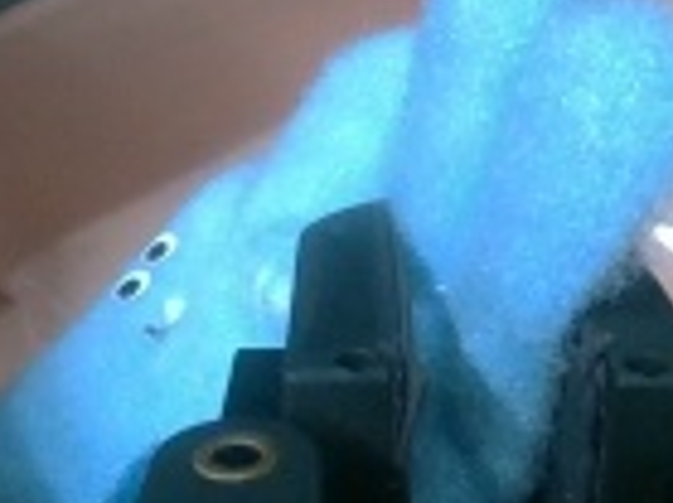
**Question:** Distance between pixel (70, 89) and pixel (394, 423) please
[centimeters] A rough figure will do. Just the number.
**Answer:** 22

**Question:** Distance between pixel (302, 408) and pixel (162, 205) please
[centimeters] A rough figure will do. Just the number.
**Answer:** 24

**Question:** distance from camera to pixel (70, 89), in centimeters? A rough figure will do. Just the number.
**Answer:** 28

**Question:** How much more distant than pixel (394, 423) is pixel (162, 205), in centimeters? A rough figure will do. Just the number.
**Answer:** 24

**Question:** So how far away from us is pixel (607, 495) in this picture, in centimeters? A rough figure will do. Just the number.
**Answer:** 8

**Question:** Along the viewing direction, how far away is pixel (467, 253), in centimeters? A rough figure will do. Just the number.
**Answer:** 9

